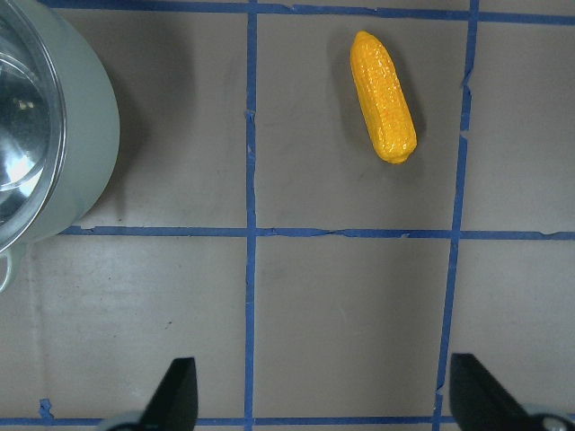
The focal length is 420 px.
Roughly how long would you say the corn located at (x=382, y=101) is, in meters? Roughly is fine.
0.14 meters.
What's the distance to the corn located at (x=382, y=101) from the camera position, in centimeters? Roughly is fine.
42 centimeters.
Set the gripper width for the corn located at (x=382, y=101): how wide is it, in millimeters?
43 millimeters.
